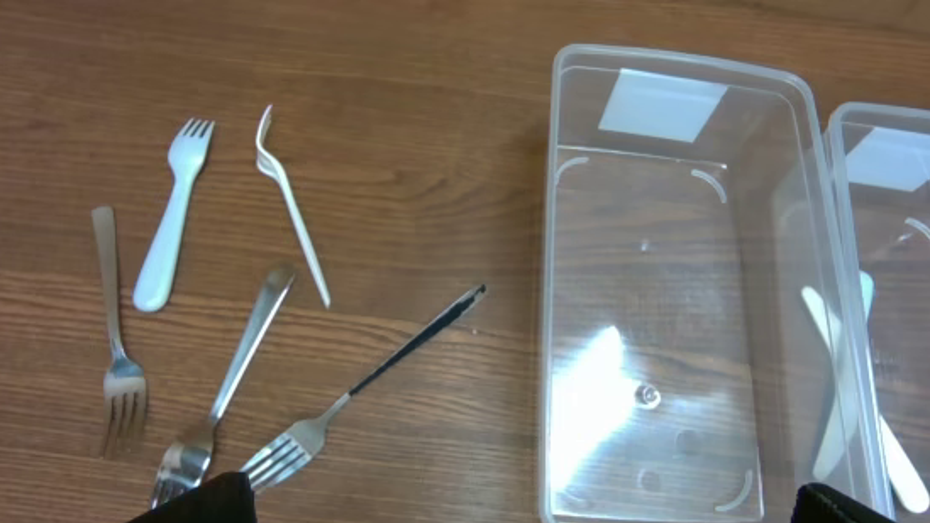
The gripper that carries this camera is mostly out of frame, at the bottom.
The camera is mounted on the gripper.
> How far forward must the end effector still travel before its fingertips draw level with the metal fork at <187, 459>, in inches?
approx. 7.5 in
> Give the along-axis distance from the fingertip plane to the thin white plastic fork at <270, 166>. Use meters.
approx. 0.348 m
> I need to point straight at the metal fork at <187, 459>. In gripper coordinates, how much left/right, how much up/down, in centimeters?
left 20.9 cm / down 16.2 cm
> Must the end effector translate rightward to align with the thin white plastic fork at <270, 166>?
no
